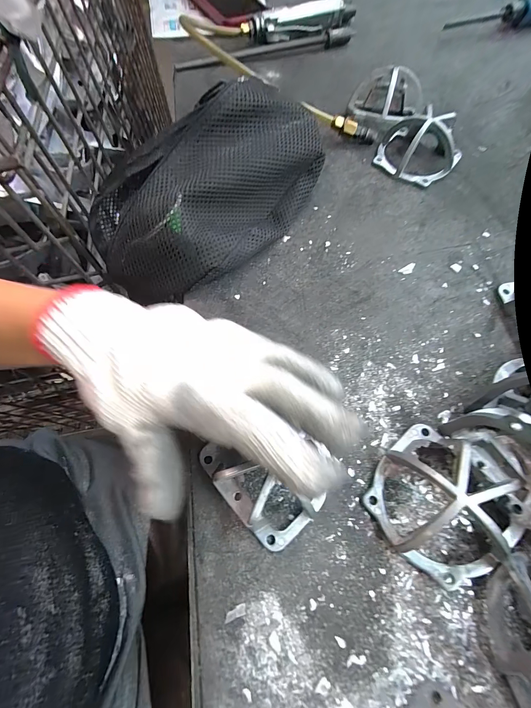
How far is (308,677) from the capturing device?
176 mm

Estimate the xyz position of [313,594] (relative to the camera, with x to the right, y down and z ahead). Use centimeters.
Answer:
(3.0, 15.0, 19.2)

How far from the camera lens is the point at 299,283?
0.287 metres

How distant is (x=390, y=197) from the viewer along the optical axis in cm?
32.8

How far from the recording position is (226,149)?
27.6cm

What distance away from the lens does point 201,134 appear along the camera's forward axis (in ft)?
0.917

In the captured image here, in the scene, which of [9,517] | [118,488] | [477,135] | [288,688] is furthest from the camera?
[477,135]

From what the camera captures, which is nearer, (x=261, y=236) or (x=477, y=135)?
(x=261, y=236)

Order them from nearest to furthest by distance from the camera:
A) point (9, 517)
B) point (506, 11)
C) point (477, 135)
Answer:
point (9, 517) → point (477, 135) → point (506, 11)

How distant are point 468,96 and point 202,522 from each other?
0.552 m

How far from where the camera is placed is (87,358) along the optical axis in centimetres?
17.2

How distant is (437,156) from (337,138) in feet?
0.376

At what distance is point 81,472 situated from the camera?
1.023 ft

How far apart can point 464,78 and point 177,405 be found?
54.4 cm

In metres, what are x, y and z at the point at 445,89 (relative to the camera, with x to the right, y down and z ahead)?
(0.227, -0.334, 0.392)

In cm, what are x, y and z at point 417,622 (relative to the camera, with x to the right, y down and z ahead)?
(9.2, 16.1, 18.5)

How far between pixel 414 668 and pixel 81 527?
0.273 meters

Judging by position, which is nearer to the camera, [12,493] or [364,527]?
[364,527]

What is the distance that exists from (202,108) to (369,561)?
1.252 feet

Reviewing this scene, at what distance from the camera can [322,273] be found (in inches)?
11.46

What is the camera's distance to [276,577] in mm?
196

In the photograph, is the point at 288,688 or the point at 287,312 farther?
the point at 287,312

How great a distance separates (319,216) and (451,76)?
304 millimetres
